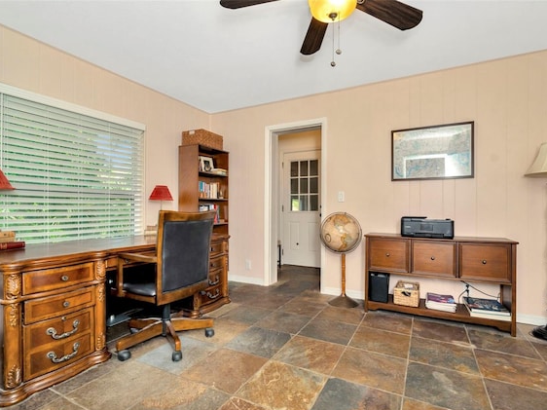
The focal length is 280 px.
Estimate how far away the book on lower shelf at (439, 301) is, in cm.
257.6
